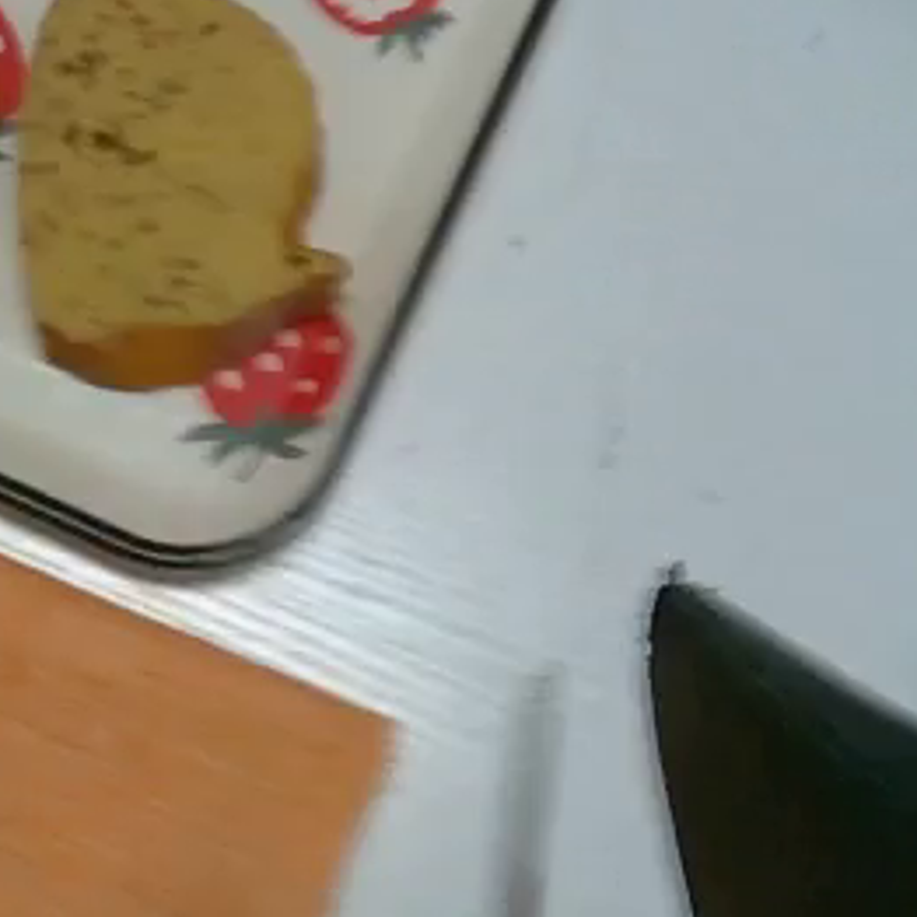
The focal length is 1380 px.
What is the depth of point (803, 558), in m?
0.408
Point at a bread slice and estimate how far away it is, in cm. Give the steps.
Position in the image: (173, 145)
Opposite edges: (22, 185), (316, 185)
Size in pixels = 316 - 22 = 294 px
True size ≈ 8.2 cm
Depth = focal length · true size / size in pixels = 1380 · 8.2 / 294 = 38.5 cm
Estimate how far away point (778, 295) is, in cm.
42.8
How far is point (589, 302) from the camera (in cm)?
41.8
